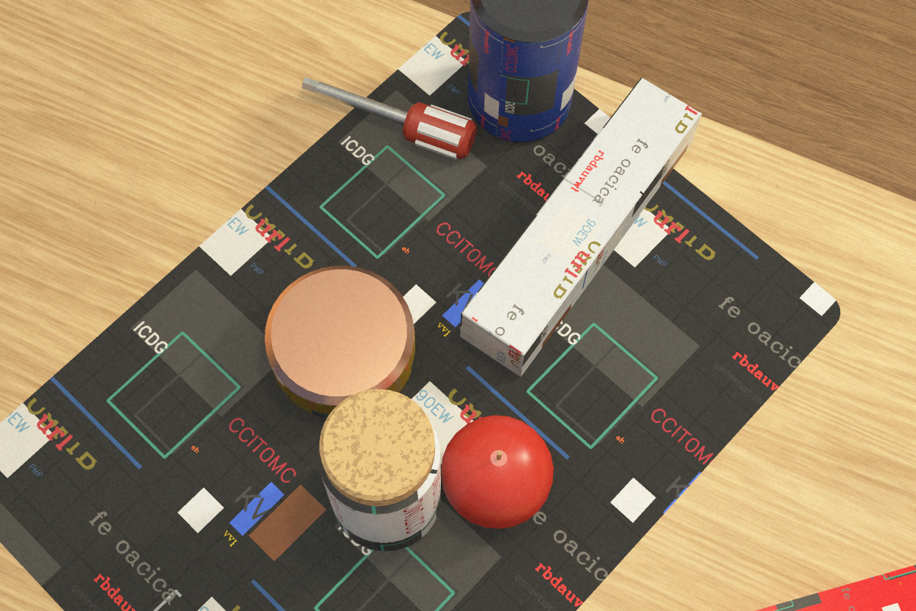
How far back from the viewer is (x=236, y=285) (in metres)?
0.810

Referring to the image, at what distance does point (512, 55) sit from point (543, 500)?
0.809ft

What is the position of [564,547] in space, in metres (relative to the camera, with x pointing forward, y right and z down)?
(0.753, 0.060, 0.135)

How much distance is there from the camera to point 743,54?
1.792m

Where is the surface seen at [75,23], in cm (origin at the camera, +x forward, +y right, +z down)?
(87.8, -24.9, -18.3)

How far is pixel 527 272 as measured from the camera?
772mm

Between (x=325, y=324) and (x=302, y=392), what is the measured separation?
41 millimetres

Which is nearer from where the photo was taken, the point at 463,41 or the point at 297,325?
the point at 297,325

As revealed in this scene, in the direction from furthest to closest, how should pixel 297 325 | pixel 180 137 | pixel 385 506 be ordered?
pixel 180 137 → pixel 297 325 → pixel 385 506

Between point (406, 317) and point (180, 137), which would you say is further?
point (180, 137)

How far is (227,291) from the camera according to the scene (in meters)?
0.809

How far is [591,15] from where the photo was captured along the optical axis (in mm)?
1813

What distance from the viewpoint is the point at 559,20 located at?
737mm

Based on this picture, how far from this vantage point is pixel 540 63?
0.758 meters

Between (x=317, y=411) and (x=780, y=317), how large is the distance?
11.04 inches

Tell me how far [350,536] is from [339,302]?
13.2cm

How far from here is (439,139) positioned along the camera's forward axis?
823 mm

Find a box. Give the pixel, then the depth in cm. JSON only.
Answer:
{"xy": [579, 227], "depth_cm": 78.3}

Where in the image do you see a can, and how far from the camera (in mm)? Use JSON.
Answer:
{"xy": [523, 64], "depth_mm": 759}
